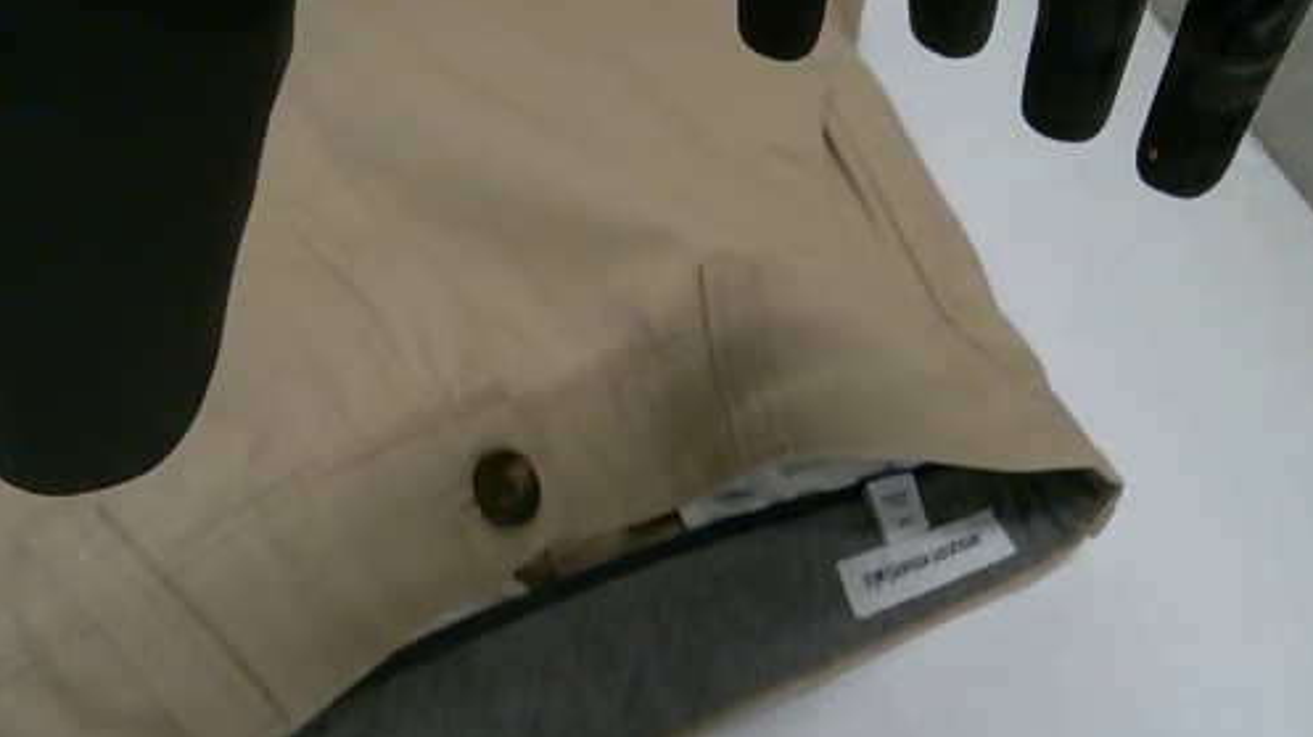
check: width of the button < 1.5 inches? Write 1 for yes and 0 for no. 1
What distance separates the white label from the camera? Report lengths in inches. 12.4 inches
distance from camera to the button? Report lengths in inches. 9.4 inches
